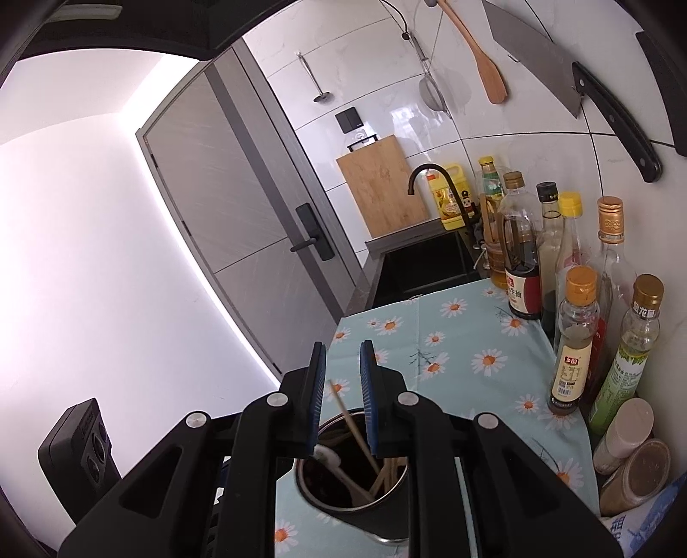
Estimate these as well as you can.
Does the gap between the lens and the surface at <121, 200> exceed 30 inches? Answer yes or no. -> Yes
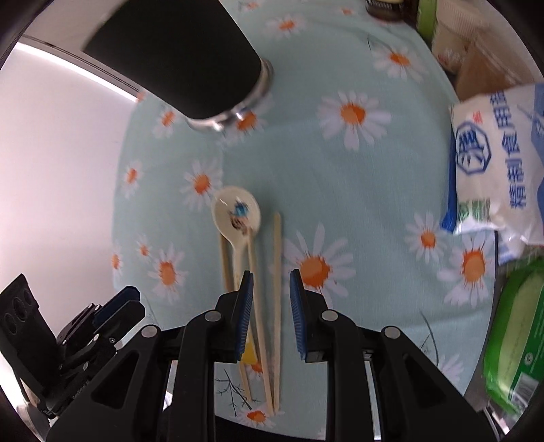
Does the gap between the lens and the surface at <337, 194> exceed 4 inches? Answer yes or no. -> Yes
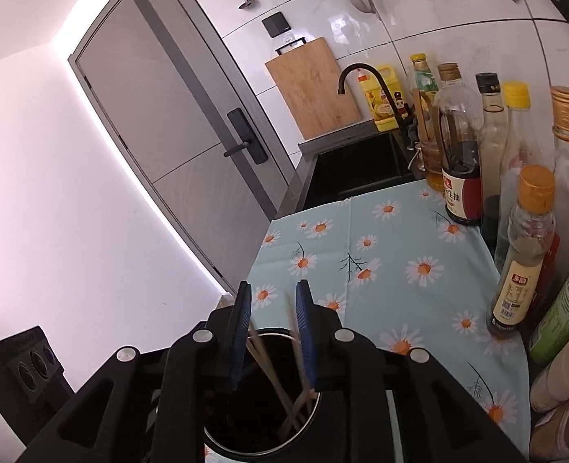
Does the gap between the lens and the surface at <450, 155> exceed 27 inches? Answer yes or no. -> No
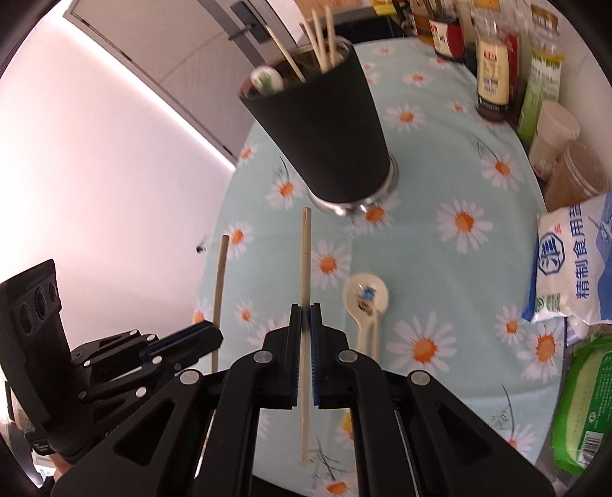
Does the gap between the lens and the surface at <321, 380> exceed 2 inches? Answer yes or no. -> Yes
